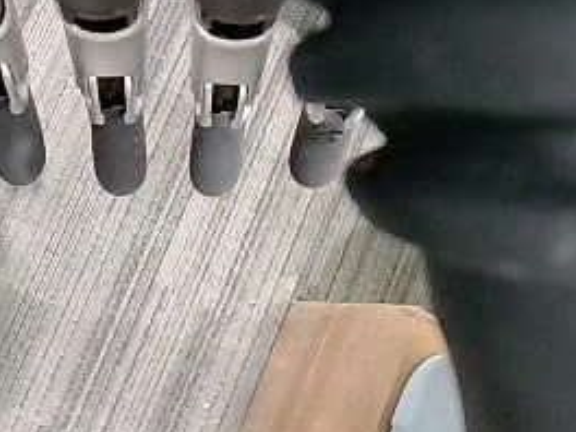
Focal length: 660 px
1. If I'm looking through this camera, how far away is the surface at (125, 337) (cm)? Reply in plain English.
The camera is 58.8 centimeters from the surface at (125, 337).
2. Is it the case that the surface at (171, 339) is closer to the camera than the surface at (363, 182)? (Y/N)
N
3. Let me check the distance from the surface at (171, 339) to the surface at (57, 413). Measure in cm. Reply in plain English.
Approximately 12.6 centimeters.
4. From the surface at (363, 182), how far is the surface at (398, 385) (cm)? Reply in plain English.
About 50.8 centimeters, straight-line.
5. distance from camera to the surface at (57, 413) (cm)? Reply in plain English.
About 55.0 centimeters.
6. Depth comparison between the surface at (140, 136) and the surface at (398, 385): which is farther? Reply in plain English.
That would be the surface at (398, 385).
